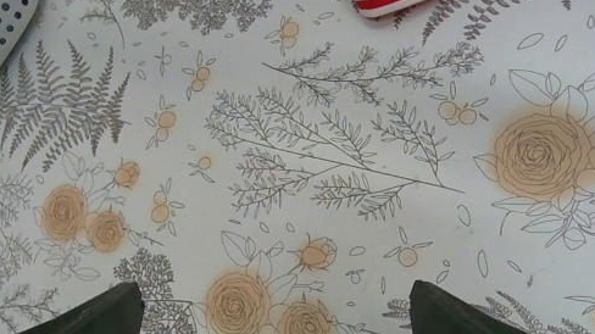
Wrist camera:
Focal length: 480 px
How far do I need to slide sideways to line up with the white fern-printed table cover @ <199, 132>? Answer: 1.9 inches to the left
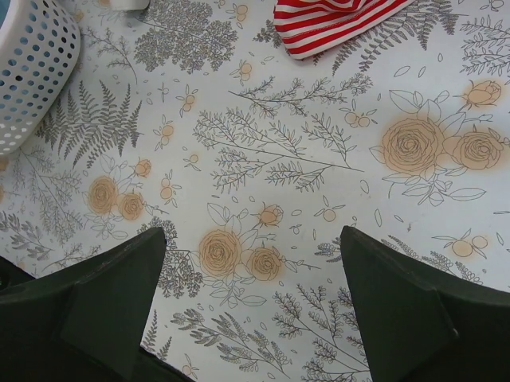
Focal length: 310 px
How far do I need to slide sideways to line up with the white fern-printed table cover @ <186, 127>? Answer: 2.5 inches to the left
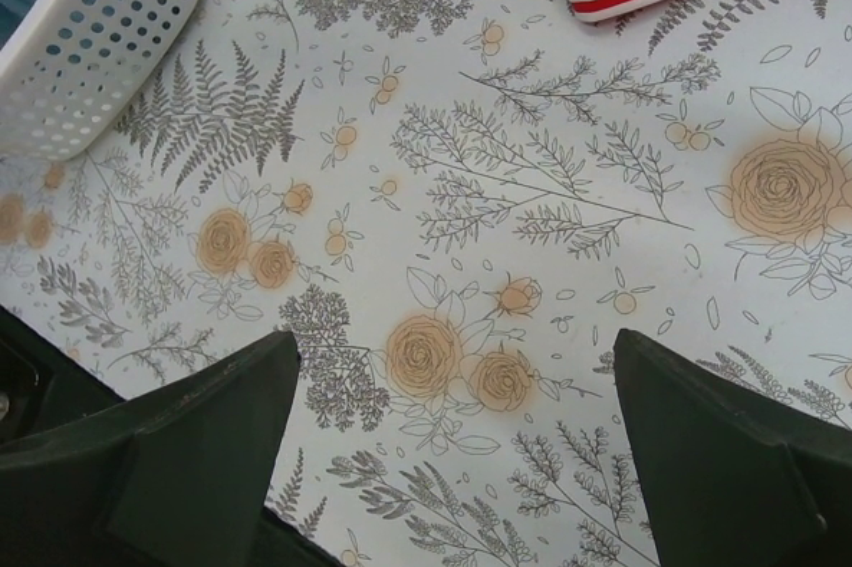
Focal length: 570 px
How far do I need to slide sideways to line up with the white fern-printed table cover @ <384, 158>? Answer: 1.5 inches to the left
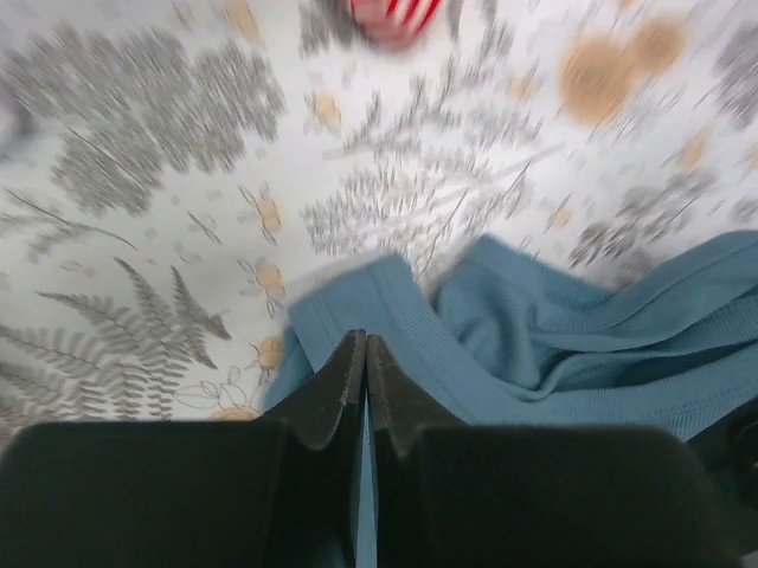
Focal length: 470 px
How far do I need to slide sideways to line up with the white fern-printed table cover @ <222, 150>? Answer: 3.0 inches to the left
